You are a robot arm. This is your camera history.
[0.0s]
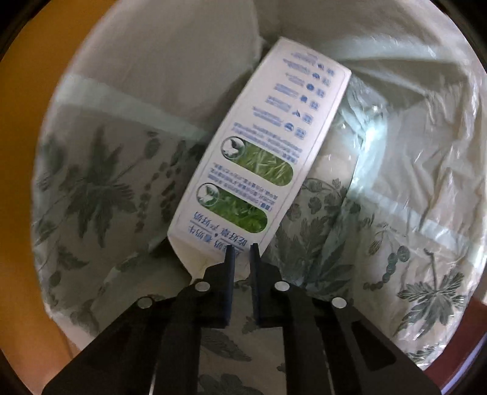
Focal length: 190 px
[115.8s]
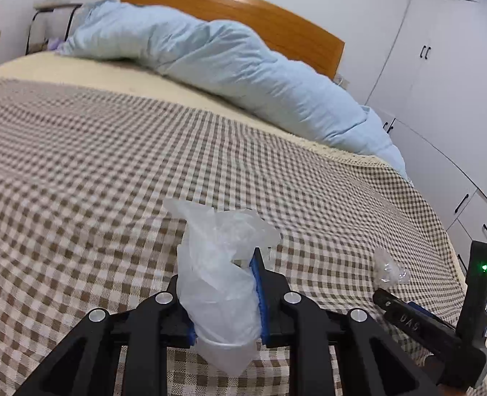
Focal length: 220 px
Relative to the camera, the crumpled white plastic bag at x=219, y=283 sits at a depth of 8.3cm.
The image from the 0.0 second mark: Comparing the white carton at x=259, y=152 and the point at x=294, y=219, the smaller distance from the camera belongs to the white carton at x=259, y=152.
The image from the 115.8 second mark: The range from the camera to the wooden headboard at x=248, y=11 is 114.0cm.
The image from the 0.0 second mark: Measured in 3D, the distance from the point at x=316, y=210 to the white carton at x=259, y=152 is 9.8cm.
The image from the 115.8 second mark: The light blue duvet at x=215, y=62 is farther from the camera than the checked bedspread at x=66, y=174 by 32.2cm.
